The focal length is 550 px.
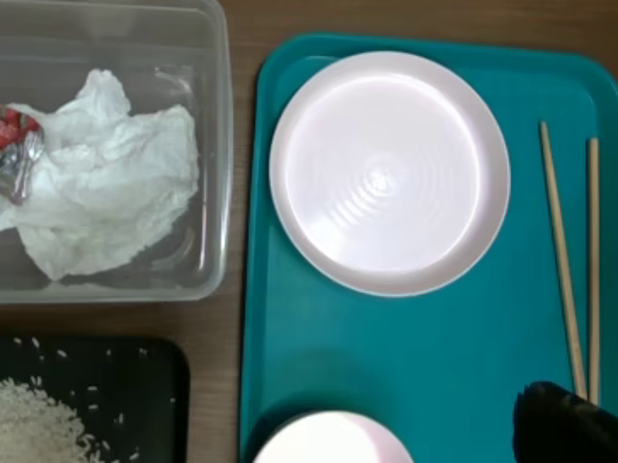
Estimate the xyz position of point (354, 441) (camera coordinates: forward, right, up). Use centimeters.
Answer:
(40.6, 3.2, -15.0)

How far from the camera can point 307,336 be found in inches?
16.69

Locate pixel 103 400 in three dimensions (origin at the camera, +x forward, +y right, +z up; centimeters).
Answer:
(39.2, -14.9, -12.3)

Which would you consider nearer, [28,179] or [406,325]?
[28,179]

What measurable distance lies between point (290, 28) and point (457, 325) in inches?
10.63

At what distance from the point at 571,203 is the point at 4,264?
445mm

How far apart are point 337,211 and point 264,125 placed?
0.088m

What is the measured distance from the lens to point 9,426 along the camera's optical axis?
37.3 cm

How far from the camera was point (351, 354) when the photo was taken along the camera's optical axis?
1.411 ft

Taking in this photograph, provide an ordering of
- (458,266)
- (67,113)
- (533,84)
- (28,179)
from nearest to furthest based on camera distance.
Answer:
1. (28,179)
2. (67,113)
3. (458,266)
4. (533,84)

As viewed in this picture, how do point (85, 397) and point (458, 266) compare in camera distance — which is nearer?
point (85, 397)

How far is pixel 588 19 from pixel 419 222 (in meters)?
0.237

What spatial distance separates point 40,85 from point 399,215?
292 mm

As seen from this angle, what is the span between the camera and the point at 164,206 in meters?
0.375

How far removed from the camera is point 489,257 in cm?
45.6

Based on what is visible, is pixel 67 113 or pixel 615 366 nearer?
pixel 67 113

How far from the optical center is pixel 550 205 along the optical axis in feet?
1.535

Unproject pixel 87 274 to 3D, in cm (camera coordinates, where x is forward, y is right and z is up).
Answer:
(37.1, -15.3, -3.0)

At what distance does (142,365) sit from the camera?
1.307 ft

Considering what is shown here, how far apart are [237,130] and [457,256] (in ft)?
0.642

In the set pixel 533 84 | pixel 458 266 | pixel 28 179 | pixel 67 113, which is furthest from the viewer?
pixel 533 84

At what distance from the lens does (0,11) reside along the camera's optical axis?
32.2 centimetres

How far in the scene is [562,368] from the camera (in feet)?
1.518
